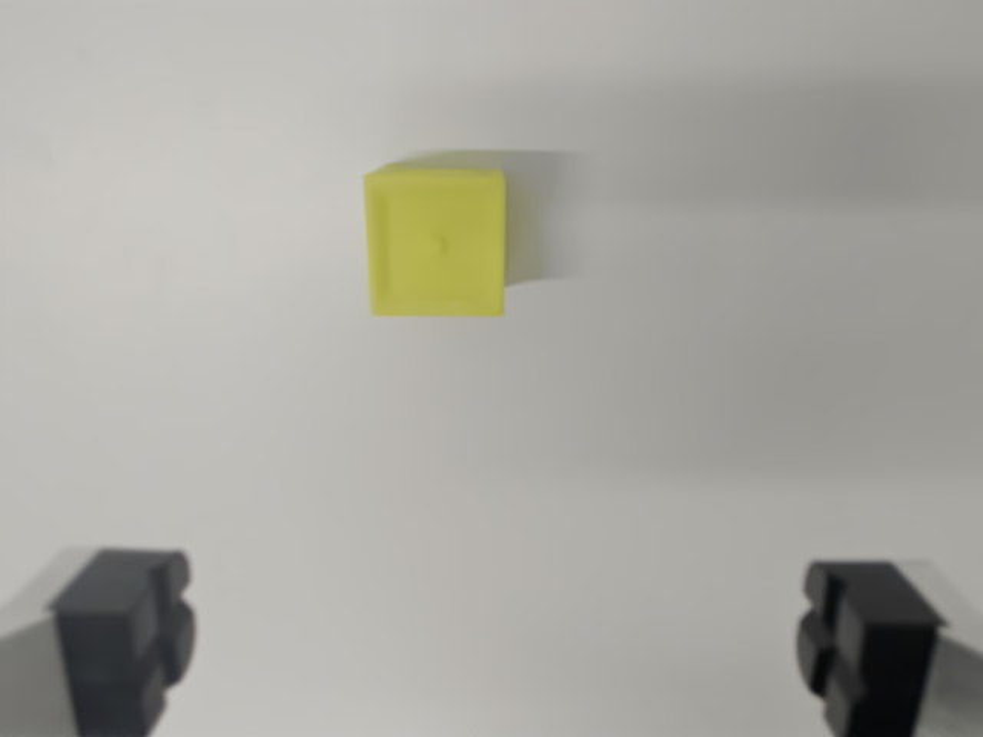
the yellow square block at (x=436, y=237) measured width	5.2 centimetres
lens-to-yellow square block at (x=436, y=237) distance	30.3 centimetres
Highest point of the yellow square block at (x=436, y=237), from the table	5.4 centimetres
